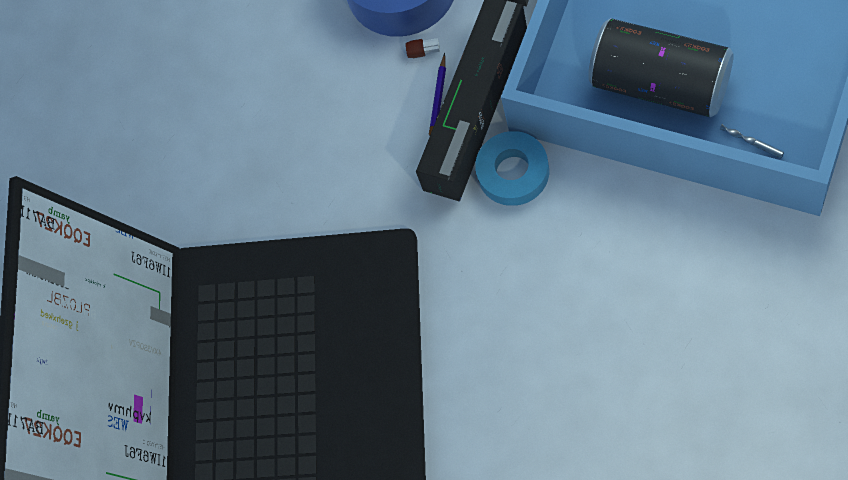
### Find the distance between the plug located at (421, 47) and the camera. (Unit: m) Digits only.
1.53

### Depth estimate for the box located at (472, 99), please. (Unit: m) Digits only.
1.47

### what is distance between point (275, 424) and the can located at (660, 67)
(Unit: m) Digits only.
0.48

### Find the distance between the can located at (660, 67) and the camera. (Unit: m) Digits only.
1.43

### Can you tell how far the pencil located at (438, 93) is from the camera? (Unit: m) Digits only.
1.52

